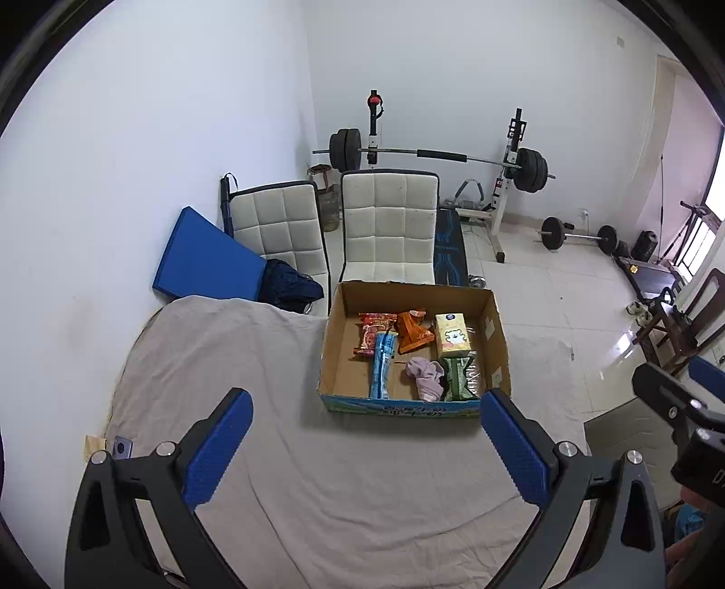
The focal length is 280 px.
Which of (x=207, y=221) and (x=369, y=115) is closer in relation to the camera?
(x=207, y=221)

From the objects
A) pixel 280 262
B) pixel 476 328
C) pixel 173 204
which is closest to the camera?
pixel 476 328

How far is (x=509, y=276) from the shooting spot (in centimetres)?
176.3

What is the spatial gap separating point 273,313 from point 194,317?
230 millimetres

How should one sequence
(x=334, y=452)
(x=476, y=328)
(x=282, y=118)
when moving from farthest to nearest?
1. (x=282, y=118)
2. (x=476, y=328)
3. (x=334, y=452)

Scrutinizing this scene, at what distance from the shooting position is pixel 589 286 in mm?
1685

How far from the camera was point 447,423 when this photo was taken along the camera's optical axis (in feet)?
1.60

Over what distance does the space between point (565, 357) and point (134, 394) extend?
109.1cm

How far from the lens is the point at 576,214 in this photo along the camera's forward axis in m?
1.94

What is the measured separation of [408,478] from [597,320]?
1914 millimetres

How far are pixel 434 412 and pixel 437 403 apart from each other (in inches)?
2.12

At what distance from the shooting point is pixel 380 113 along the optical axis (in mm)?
1521

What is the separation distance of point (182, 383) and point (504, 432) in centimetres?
67.4

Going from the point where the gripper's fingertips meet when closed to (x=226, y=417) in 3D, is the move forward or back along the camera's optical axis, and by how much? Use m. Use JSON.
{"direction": "back", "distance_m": 0.043}

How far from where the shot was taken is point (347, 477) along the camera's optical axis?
430 millimetres

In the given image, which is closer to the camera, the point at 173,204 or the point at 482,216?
the point at 173,204

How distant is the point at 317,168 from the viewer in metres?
1.87

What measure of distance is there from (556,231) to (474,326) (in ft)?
6.27

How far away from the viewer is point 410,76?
1428 mm

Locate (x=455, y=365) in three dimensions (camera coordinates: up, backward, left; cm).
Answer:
(-11.1, -51.1, -17.5)

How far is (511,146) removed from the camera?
57.60 inches

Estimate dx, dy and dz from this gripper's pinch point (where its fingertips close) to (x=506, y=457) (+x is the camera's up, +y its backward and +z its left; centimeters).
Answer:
(-2.0, 4.9, -5.2)

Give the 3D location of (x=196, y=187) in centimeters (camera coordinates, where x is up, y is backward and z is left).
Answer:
(42.8, -78.8, 59.8)

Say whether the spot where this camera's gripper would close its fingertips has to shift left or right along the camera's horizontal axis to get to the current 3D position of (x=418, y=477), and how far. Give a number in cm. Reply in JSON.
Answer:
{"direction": "right", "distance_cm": 9.6}

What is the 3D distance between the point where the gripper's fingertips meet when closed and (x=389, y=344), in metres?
0.42

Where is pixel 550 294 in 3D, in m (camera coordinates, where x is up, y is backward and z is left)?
(0.095, -1.637, -1.304)
